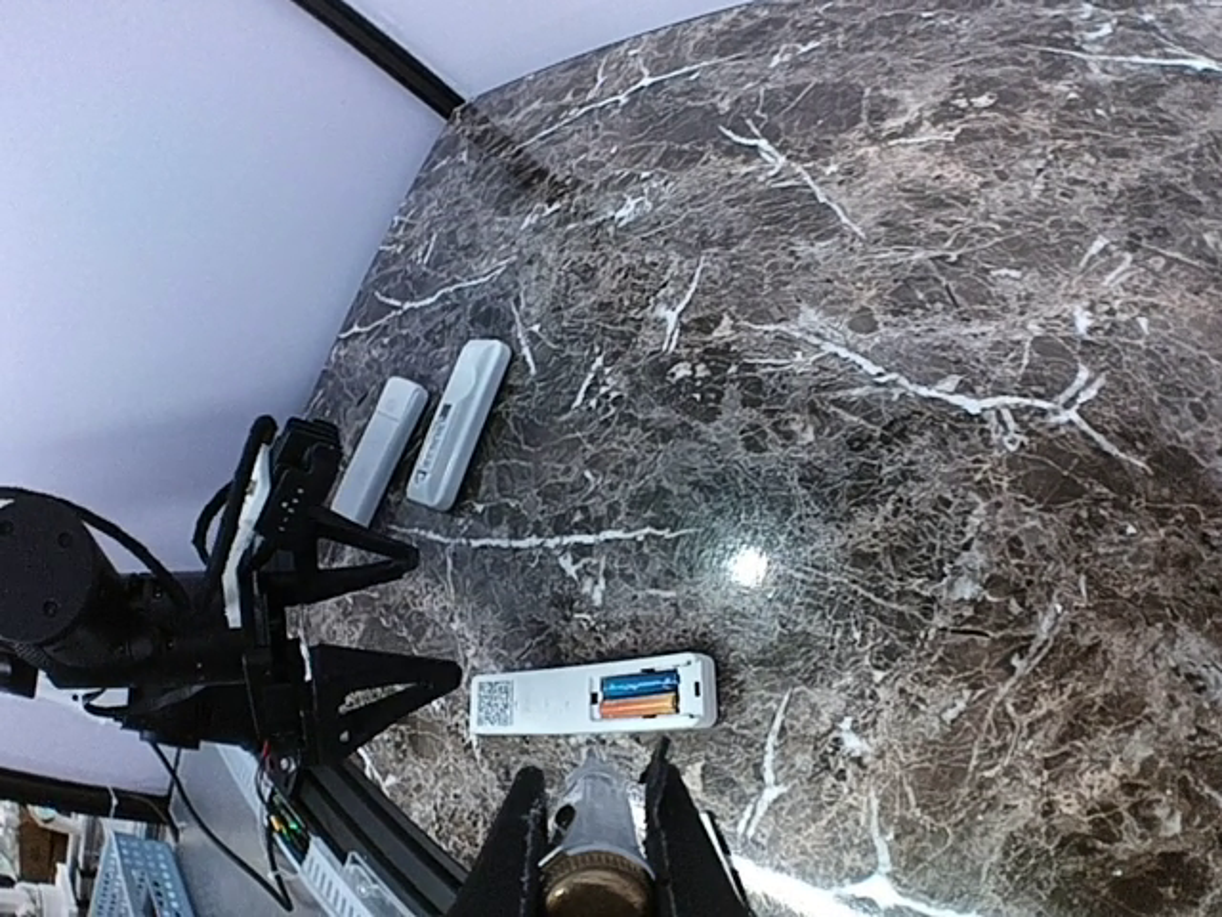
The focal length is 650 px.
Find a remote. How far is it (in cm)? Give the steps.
Pixel: (468, 396)
Edge pixels: (426, 505), (490, 340)
Size in pixels = sqrt((490 - 426)^2 + (505 - 340)^2) = 177 px
True size ≈ 13.1 cm
Depth = focal length * true size / size in pixels = 650 * 13.1 / 177 = 48.1 cm
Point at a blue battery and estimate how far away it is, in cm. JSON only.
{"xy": [652, 682], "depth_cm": 29.6}
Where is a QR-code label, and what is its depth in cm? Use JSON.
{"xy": [493, 698], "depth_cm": 35.0}
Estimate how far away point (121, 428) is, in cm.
57.5
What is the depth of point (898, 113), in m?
0.34
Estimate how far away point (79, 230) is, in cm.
51.1
